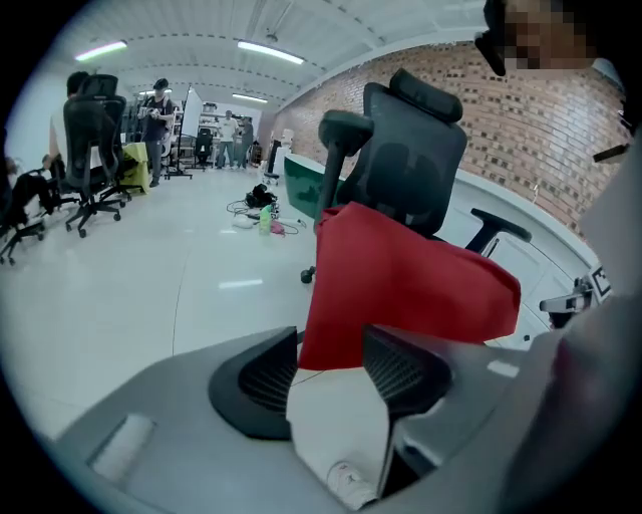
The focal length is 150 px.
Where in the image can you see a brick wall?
(521,132)

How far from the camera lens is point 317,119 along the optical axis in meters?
2.303

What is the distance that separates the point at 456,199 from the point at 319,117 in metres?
2.917

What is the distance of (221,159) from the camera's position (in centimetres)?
341.3

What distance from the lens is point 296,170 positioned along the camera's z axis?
164.4 cm

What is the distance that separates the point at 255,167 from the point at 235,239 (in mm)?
4652

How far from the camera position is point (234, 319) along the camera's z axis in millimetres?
469

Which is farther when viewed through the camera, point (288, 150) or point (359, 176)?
point (288, 150)

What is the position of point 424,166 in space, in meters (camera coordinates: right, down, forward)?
(0.388, -0.348, 0.481)

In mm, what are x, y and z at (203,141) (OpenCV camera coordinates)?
(-3305, -3065, 2813)

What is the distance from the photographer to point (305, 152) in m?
2.740

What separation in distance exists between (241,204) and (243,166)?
3383mm

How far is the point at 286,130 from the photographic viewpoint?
110.88 inches

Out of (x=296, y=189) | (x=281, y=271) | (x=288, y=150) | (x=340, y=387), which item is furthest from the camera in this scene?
(x=288, y=150)

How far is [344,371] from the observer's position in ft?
1.445

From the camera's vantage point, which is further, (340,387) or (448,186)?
(448,186)

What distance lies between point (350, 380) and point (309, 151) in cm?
331.4

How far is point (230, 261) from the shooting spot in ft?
2.344
